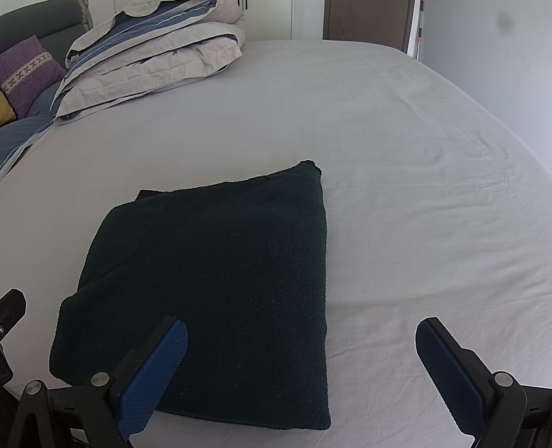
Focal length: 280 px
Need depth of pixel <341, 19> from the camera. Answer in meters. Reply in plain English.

I'd estimate 2.260 m.

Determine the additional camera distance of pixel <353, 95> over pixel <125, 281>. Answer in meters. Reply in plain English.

Pixel <353, 95> is 0.405 m farther back.

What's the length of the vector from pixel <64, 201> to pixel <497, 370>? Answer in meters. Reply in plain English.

My estimate is 0.680 m.

